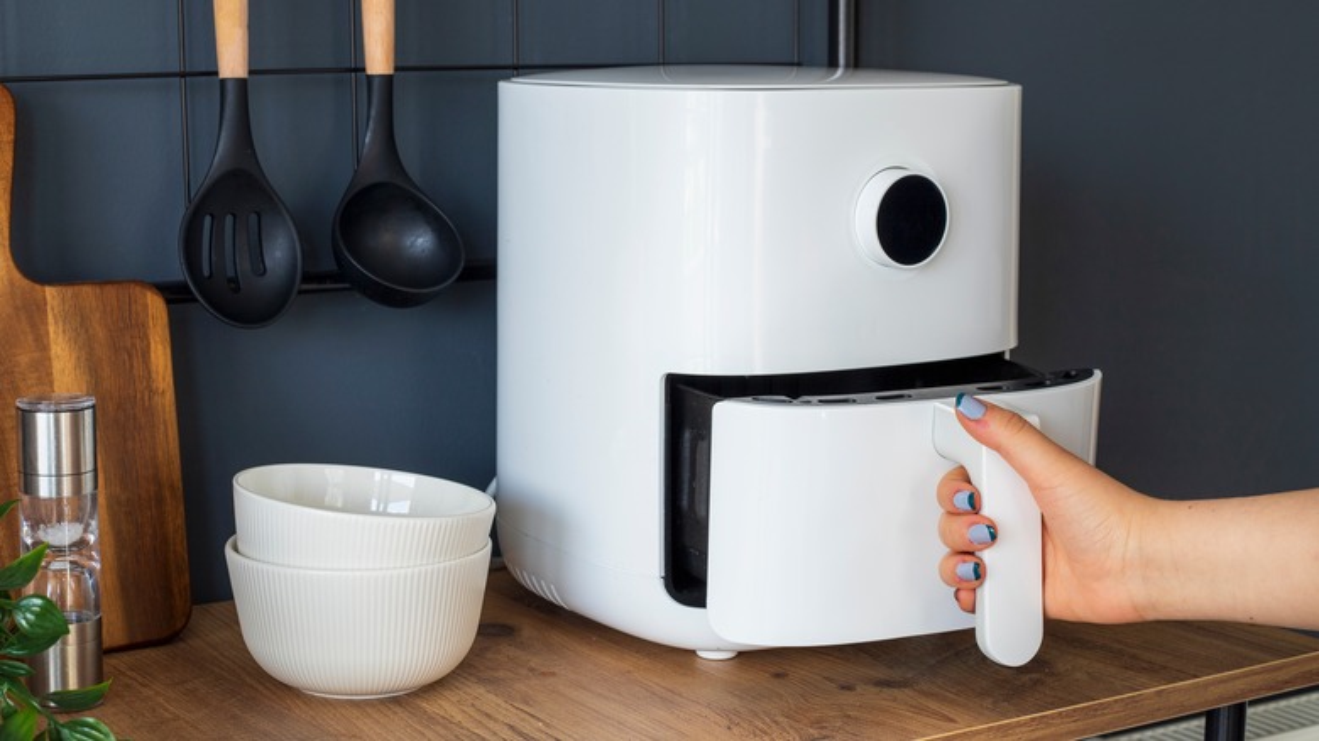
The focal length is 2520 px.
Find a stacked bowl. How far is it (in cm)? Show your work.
Position in the image: (357, 576)
Opposite edges: (225, 559), (482, 592)
Apparent size = √((482 − 225)² + (592 − 559)²) = 259 px
Real size ≈ 13.7 cm
Depth = focal length × real size / apparent size = 2520 × 13.7 / 259 = 133.3 cm
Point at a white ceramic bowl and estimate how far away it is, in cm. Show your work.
Position in the image: (357, 621)
Opposite edges: (239, 621), (479, 621)
Apparent size = 479 − 239 = 240 px
Real size ≈ 12.7 cm
Depth = focal length × real size / apparent size = 2520 × 12.7 / 240 = 133.3 cm
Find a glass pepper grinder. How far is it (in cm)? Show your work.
Position in the image: (65, 530)
Opposite edges: (54, 395), (71, 689)
Apparent size = √((71 − 54)² + (689 − 395)²) = 294 px
Real size ≈ 15.5 cm
Depth = focal length × real size / apparent size = 2520 × 15.5 / 294 = 132.9 cm
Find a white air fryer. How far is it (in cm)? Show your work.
Position in the image: (761, 351)
Opposite edges: (690, 66), (837, 640)
Apparent size = √((837 − 690)² + (640 − 66)²) = 593 px
Real size ≈ 31.9 cm
Depth = focal length × real size / apparent size = 2520 × 31.9 / 593 = 135.6 cm
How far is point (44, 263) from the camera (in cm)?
146.2
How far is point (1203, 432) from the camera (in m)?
1.799
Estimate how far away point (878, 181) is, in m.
1.342
